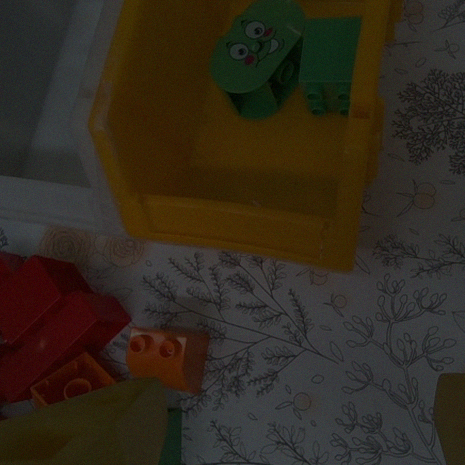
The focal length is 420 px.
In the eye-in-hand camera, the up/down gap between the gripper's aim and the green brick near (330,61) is 6.3cm up.
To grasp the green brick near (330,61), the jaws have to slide right.
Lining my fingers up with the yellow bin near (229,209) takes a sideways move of 3.1cm to the left.
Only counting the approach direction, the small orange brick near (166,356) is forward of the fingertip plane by 8.8cm.
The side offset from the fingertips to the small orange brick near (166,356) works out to 6.2cm to the left.
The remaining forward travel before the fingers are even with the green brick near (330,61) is 16.0cm.
